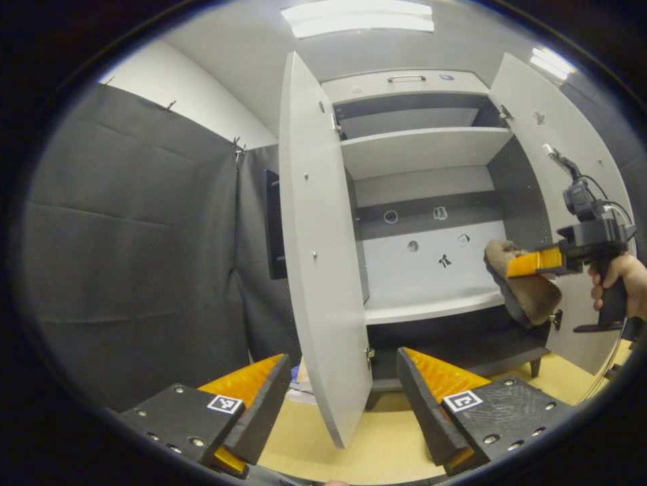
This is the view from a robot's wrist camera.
Q: Compute the norm of the vector from the point at column 477, row 368 to the point at column 342, row 404. (in inches) Round it. Tell me briefly.
A: Estimated: 15 in.
Q: Distance of the point at column 261, row 196 from the lens? (in inches) Round it. Answer in a sentence.
A: I'd say 45 in.
Q: Who's closer to the camera, the point at column 317, row 352 or the shoe cabinet at column 424, row 152? Answer in a sentence.
A: The point at column 317, row 352 is nearer the lens.
Q: Need the farther of the point at column 402, row 326 and the point at column 262, row 208 from the camera. Tell me briefly.
A: the point at column 262, row 208
Q: Report the point-to-point distance between the point at column 325, row 368 and the shoe cabinet at column 424, row 152. (in inches) Round it. Answer in a sentence.
A: The distance is about 25 in.
Q: How long would a straight line from the point at column 317, row 352 to the point at column 262, row 208 be? (in inches) Round it. Tell me briefly.
A: Somewhere around 42 in.
Q: What's the range from the camera to the point at column 477, row 368? (in inches) Round it. Tell me briefly.
A: Approximately 13 in.
